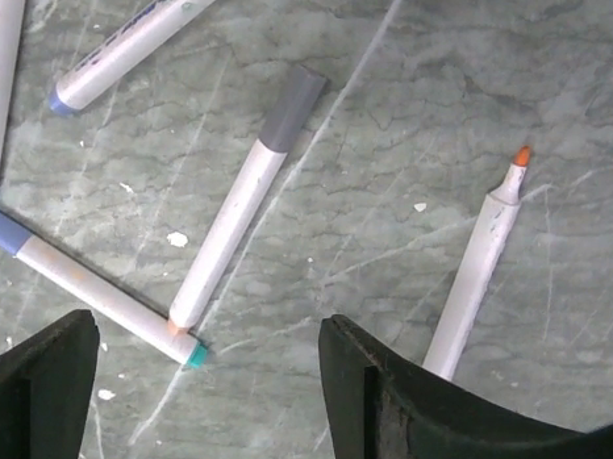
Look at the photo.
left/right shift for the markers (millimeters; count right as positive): 5
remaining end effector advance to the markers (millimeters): 75
